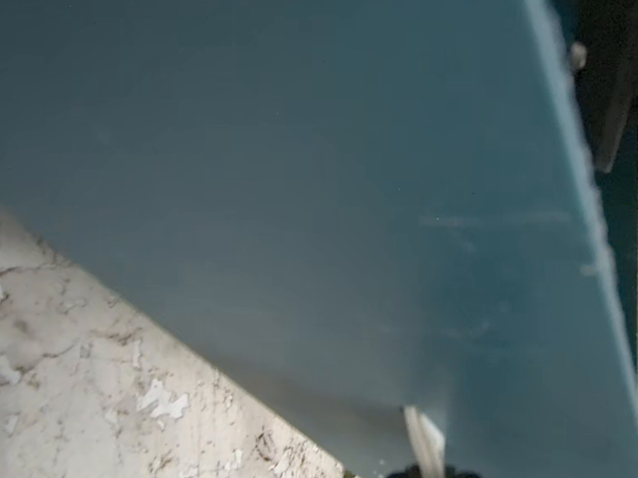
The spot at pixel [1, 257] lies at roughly 15 cm from the camera.
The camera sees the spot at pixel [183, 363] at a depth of 19 cm.
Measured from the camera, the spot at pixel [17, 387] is 15 cm away.
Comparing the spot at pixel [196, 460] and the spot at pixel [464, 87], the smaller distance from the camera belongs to the spot at pixel [464, 87].
